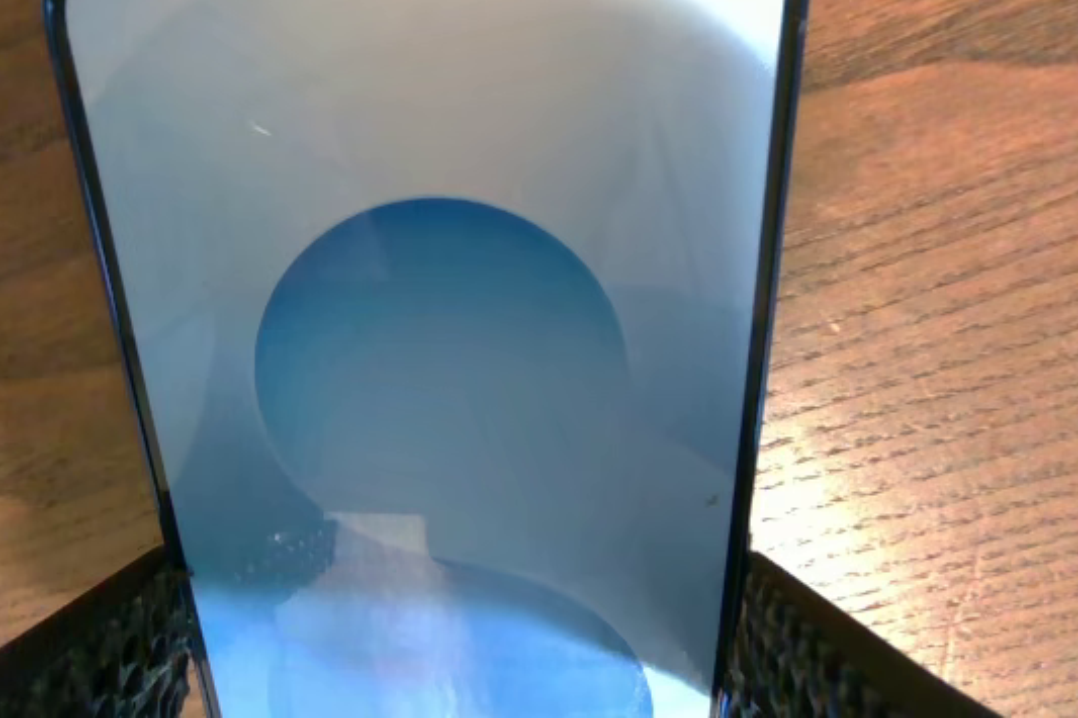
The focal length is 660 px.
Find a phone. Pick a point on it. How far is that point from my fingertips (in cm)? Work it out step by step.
Where the fingertips would meet: at (460, 587), depth ≈ 9.5 cm
Phone: at (435, 185), depth ≈ 7.6 cm
Forward = object depth - fingertip depth = 7.6 - 9.5 = -1.9 cm
Right of the fingertips ≈ -0.3 cm
Down from the fingertips ≈ -5.3 cm
Total distance = √(forward² + right² + down²) = √((-1.9)² + (-0.3)² + (-5.3)²) = 5.6 cm
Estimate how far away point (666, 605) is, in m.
0.091
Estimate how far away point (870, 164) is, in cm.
7.6
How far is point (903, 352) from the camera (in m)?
0.084
